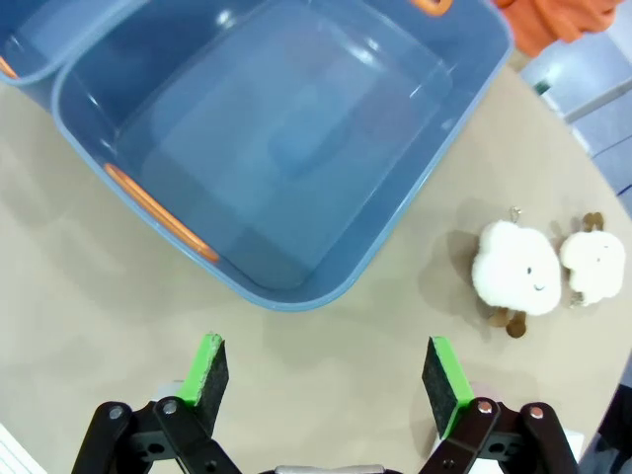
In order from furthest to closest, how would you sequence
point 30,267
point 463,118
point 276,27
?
point 276,27, point 30,267, point 463,118

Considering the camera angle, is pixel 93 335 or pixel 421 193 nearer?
pixel 93 335

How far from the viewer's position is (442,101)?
290 millimetres

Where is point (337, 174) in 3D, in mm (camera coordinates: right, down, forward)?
(16, -52, 267)

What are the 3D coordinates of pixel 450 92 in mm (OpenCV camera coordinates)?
(119, -135, 285)

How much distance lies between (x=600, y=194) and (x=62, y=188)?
55.6 cm

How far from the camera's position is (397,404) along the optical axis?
10.34 inches

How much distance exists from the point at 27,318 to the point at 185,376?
0.474 ft

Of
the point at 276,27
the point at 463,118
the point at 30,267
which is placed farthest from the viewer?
the point at 276,27

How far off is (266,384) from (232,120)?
0.20 m

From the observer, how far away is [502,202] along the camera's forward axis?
30.1 centimetres

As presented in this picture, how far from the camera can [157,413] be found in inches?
3.32

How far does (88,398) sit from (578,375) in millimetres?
471

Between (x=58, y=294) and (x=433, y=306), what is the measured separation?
29.9 cm

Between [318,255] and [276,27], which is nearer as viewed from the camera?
[318,255]

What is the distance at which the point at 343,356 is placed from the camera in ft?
0.85

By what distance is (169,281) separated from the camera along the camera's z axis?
0.24m

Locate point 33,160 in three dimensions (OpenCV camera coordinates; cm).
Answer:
(-24.2, -7.1, 23.3)

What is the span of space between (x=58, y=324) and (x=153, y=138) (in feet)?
0.54

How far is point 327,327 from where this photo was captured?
261 mm

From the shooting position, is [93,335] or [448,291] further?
[448,291]

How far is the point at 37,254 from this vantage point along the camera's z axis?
0.743ft

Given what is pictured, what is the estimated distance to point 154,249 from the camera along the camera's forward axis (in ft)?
0.81
